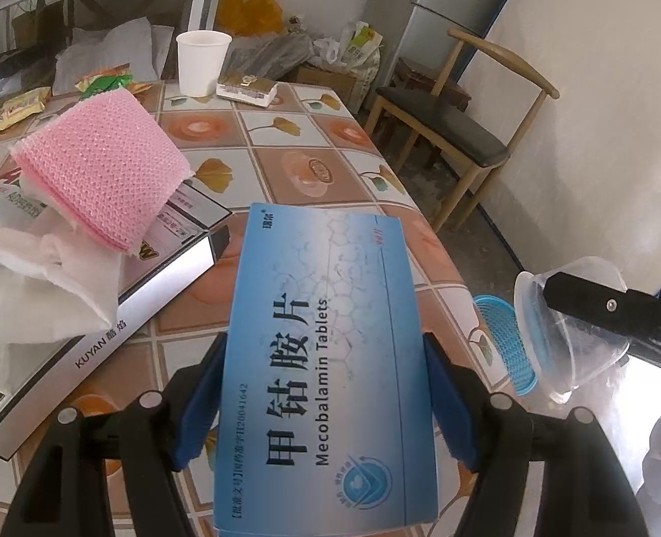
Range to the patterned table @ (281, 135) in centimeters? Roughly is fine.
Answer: 33
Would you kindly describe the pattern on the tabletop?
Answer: The tabletop has a checked pattern of brown and white squares decorated with leaves and other printed designs.
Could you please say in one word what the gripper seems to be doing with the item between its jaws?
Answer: Grasping
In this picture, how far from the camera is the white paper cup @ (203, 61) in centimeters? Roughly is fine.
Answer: 31
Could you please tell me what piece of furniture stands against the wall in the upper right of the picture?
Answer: It is a wooden chair with a dark seat.
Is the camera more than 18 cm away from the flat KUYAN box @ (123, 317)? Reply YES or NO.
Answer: NO
